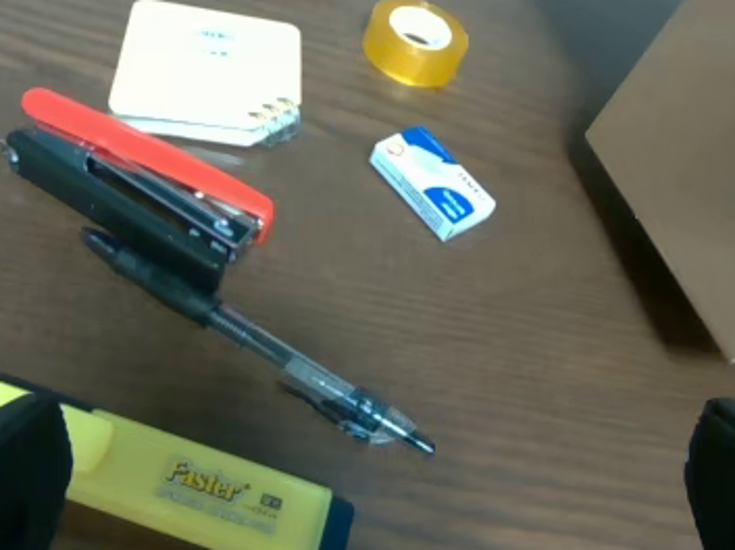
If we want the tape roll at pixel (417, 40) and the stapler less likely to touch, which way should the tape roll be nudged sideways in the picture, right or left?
right

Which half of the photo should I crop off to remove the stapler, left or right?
left

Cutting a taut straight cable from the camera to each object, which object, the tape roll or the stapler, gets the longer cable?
the tape roll

